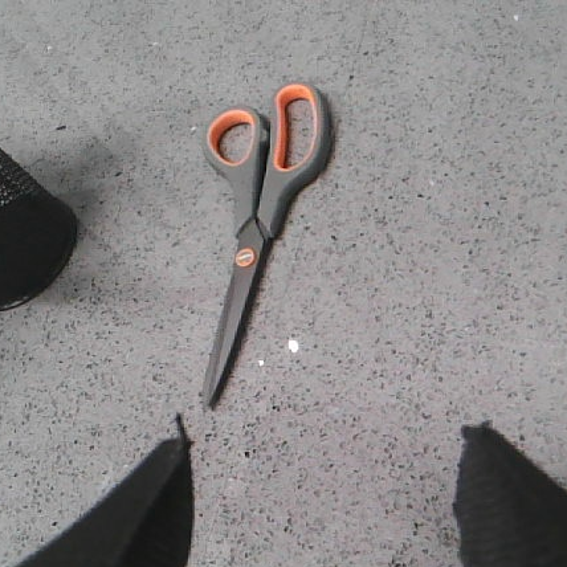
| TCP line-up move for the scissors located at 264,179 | 33 mm left, 10 mm up |
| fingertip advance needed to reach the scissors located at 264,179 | 260 mm |
